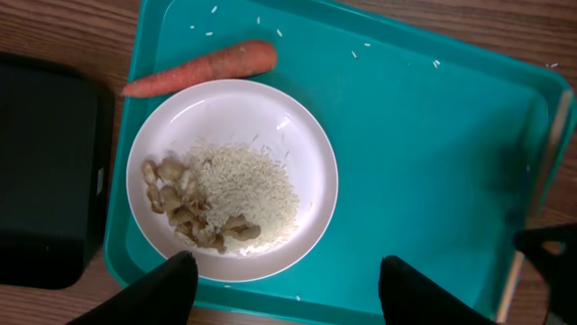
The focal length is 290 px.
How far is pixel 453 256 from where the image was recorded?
0.318 m

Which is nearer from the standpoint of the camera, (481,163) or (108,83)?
(108,83)

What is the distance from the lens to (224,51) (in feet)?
0.763

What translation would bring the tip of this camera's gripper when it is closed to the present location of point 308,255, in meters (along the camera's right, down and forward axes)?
(0.021, 0.061, 0.207)

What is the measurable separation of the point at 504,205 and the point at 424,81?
16.3cm

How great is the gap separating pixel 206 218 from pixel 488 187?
0.287m

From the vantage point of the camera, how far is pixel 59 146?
257 mm

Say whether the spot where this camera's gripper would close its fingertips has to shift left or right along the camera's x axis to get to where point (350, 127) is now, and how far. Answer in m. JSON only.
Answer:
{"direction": "right", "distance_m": 0.059}

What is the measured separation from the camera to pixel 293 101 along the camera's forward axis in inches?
9.84

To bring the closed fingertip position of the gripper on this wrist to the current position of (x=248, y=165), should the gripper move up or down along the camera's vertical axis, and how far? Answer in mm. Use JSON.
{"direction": "up", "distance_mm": 32}

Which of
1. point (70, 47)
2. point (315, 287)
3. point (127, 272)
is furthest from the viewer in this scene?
point (315, 287)

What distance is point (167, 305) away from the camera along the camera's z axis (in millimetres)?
75

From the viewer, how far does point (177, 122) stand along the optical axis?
254 mm

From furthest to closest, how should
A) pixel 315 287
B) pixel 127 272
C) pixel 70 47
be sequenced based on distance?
pixel 315 287 > pixel 127 272 > pixel 70 47

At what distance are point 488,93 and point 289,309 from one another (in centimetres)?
29.5

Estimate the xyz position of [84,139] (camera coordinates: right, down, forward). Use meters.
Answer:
(-0.182, -0.021, 0.258)

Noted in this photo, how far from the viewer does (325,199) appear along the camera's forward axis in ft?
0.907

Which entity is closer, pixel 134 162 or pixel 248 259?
pixel 134 162

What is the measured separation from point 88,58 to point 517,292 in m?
0.508

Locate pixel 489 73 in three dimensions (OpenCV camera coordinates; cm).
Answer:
(19.4, -8.7, 28.0)

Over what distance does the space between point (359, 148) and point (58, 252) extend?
0.997ft

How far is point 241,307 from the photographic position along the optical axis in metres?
0.293

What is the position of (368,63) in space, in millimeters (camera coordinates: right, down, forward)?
(72, -92, 268)

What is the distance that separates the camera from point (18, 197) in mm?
263

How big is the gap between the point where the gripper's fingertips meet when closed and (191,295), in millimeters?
31

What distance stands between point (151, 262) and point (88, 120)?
14.5cm

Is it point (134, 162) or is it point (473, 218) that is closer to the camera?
point (134, 162)
